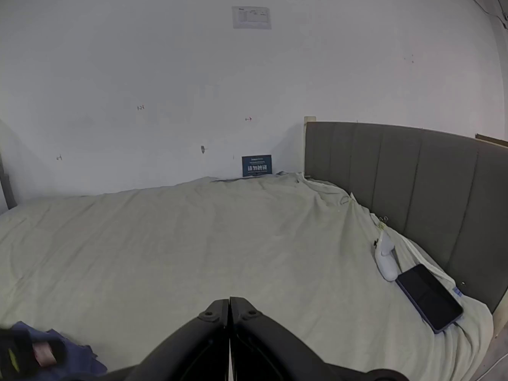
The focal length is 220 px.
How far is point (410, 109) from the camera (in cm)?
119.8
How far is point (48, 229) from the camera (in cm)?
66.8
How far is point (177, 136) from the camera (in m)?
1.157
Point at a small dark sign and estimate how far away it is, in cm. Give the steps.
Position in the image: (254, 164)
Edges: (242, 166), (271, 164)
Apparent size = sqrt((271 - 242)^2 + (166 - 164)^2) = 29 px
Actual size ≈ 17.4 cm
Distance from the camera = focal length * actual size / apparent size = 220 * 17.4 / 29 = 132.0 cm
